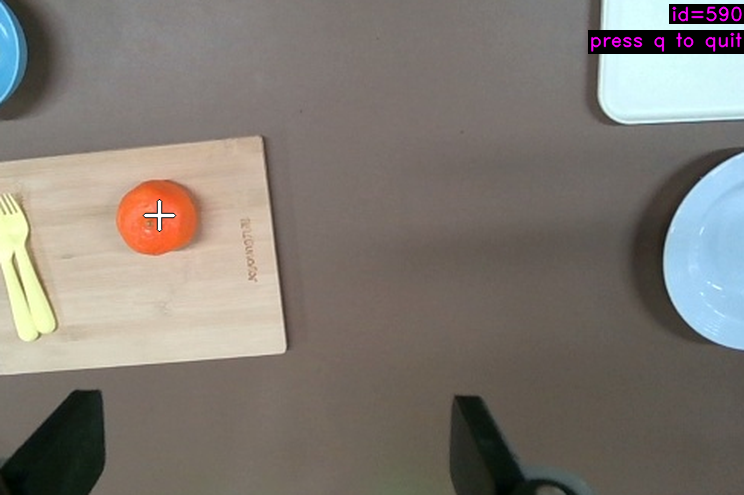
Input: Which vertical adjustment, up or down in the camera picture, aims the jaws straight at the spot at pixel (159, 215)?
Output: up
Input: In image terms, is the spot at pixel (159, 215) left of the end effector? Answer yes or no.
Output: yes
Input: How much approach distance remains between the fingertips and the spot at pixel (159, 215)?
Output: 15.8 inches
